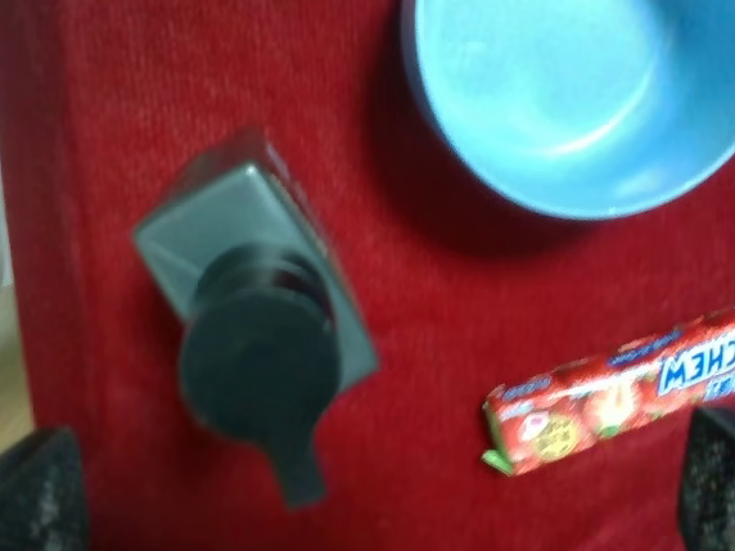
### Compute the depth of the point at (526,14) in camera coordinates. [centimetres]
approximately 27.4 cm

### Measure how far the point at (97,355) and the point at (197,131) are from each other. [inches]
approximately 3.6 in

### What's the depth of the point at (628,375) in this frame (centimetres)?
approximately 30.0 cm

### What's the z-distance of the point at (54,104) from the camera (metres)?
approximately 0.269 m

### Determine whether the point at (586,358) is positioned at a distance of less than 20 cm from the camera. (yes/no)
no

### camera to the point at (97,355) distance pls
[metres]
approximately 0.289 m

